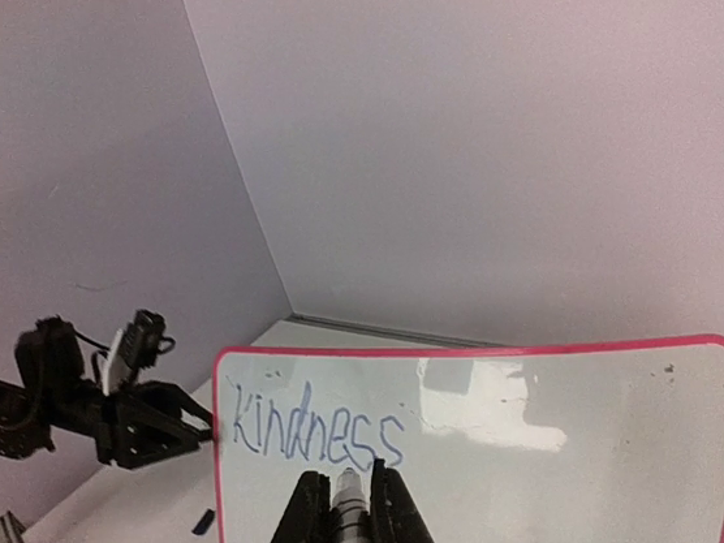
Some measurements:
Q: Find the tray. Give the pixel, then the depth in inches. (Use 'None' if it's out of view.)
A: None
Q: Looking at this photo, what's the depth of the point at (261, 511)? No need to be exact.
A: The camera is 14 inches from the point at (261, 511).
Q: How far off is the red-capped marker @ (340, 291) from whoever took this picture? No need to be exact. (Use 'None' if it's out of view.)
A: None
Q: How far do you reckon the board @ (565, 496) is from the point at (487, 380)? No need to be exact. (Use 'None' if it's out of view.)
A: Roughly 4 inches.
Q: the depth at the point at (13, 29)? No need to be exact.
A: 20 inches, roughly.
